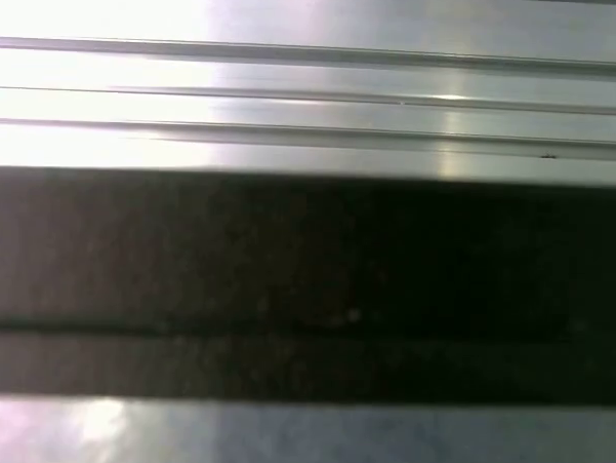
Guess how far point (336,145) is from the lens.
20.0 cm or so.
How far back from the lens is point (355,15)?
It's 19.8 cm away.
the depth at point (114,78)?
The depth is 19.4 cm.
